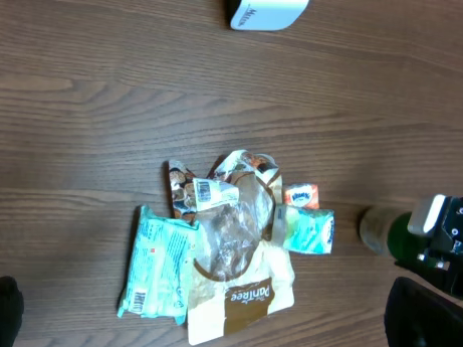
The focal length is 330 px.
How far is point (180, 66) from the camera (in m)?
0.397
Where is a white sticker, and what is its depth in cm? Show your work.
Pixel: (217, 192)
Endpoints: (195, 194), (238, 190)
Apparent size = √((238 − 195)² + (194 − 190)²) = 43 px
Actual size ≈ 5.0 cm
Depth = focal length × actual size ÷ apparent size = 330 × 5.0 ÷ 43 = 38.4 cm
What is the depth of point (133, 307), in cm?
35.7
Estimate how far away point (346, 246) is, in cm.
46.3
